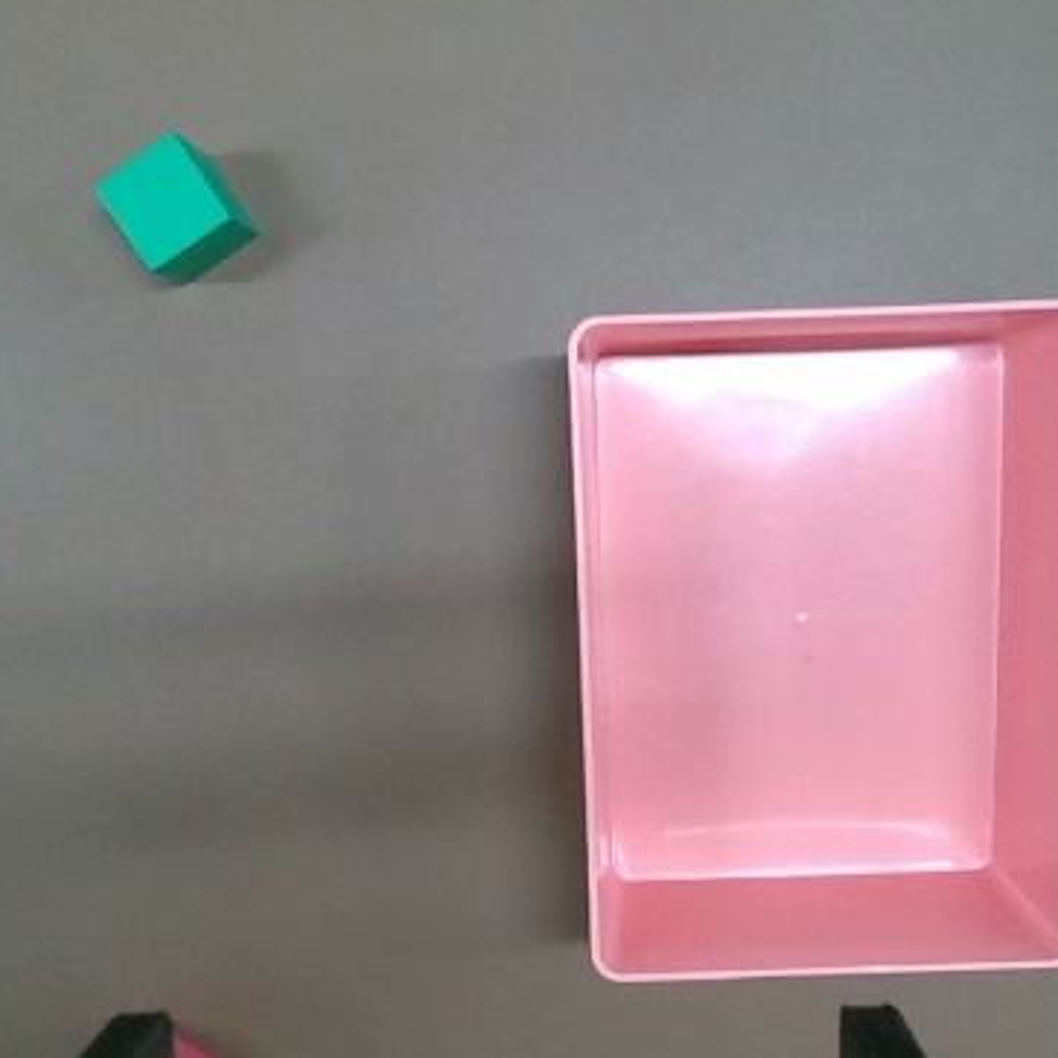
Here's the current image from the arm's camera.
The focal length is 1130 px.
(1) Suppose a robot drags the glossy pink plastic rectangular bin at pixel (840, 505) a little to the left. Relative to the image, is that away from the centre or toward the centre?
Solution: Toward the centre
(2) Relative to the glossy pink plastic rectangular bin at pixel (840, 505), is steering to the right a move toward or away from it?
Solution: Toward
